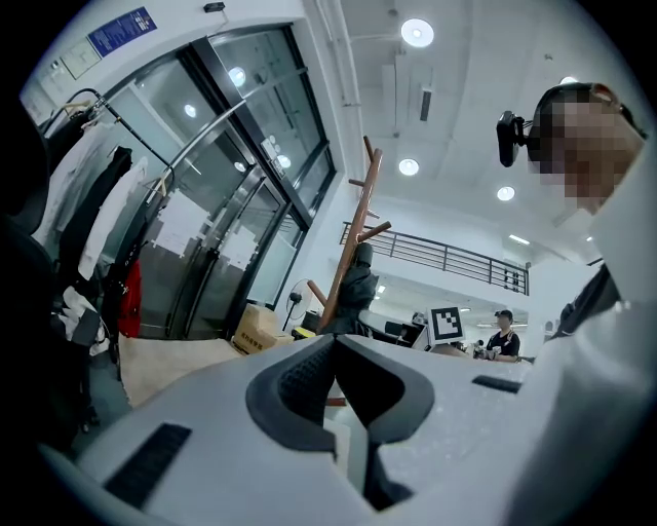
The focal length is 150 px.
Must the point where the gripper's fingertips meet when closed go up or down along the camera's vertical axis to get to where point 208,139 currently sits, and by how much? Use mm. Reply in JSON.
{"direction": "up", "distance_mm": 1274}

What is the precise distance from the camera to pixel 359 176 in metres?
3.968

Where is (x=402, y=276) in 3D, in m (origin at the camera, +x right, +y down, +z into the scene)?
(1.823, 0.369, 3.638)

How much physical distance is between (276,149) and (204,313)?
235.3cm

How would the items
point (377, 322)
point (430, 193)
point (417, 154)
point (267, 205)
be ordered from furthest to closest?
point (430, 193)
point (417, 154)
point (267, 205)
point (377, 322)

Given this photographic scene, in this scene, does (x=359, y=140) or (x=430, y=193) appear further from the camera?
(x=430, y=193)

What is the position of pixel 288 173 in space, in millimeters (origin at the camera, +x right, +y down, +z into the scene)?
(-720, -1576, 2473)

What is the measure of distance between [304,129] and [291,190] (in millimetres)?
1324

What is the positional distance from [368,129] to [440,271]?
161.87 inches

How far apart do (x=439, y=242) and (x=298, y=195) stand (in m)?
3.772

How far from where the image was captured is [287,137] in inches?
84.16

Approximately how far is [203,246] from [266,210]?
3.424 ft

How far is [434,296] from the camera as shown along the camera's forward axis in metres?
4.171

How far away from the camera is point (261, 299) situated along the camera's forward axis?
100.30 inches

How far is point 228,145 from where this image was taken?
1.282 metres

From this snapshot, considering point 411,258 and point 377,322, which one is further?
point 411,258

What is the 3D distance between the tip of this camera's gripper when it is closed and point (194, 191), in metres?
1.859

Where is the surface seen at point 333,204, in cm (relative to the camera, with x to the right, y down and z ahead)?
(8.0, -135.5, 353.5)

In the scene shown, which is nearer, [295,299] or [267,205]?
[267,205]

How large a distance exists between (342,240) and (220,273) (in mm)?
3327

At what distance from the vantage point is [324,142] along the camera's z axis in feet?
9.876

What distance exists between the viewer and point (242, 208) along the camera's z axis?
173.5 cm

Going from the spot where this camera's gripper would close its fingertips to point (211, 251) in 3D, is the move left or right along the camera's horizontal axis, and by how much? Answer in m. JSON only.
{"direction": "left", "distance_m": 1.330}

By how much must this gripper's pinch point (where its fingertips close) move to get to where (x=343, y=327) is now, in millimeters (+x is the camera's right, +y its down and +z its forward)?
(17, 66, 161)

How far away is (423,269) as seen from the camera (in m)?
3.575

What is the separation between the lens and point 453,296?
354.5 centimetres

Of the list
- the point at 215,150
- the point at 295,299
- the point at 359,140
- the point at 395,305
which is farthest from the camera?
the point at 395,305
